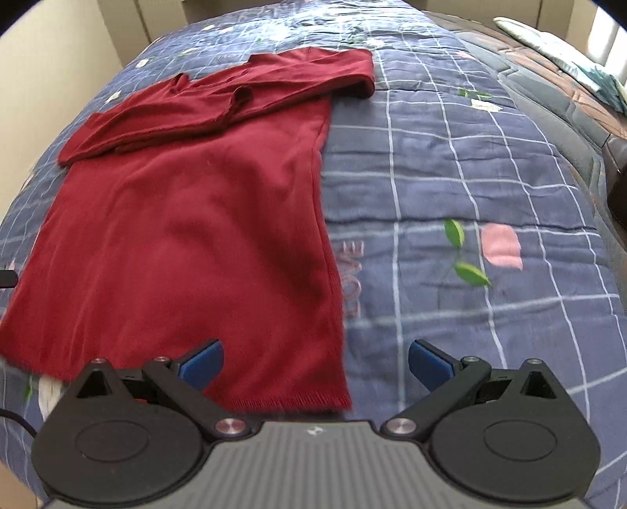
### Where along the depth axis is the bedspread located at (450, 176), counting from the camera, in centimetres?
22.4 cm

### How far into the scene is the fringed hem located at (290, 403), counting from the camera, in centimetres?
14.3 cm

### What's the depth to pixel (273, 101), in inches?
10.9 in

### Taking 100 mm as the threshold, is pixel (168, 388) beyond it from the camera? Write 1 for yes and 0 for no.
0

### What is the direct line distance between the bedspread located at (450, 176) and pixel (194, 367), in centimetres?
23.7 cm

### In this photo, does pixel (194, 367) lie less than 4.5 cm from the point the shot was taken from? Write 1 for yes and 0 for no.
0

